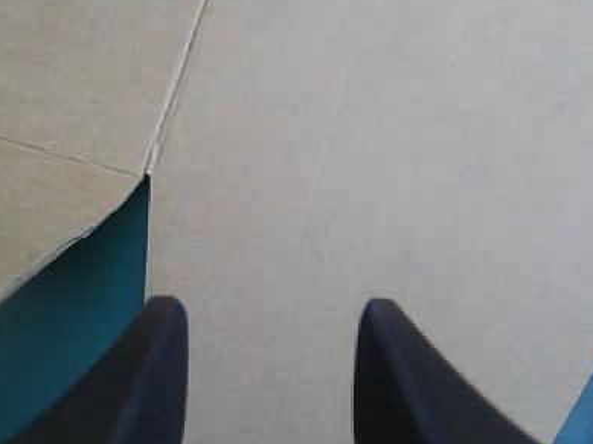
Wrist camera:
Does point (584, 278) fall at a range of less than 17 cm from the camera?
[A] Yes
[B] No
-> B
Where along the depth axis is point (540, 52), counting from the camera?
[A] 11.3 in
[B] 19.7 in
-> A
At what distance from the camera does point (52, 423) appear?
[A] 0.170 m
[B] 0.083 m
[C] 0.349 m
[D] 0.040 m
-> B
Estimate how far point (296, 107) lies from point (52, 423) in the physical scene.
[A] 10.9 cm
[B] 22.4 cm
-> B
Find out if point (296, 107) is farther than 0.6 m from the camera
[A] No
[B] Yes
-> A
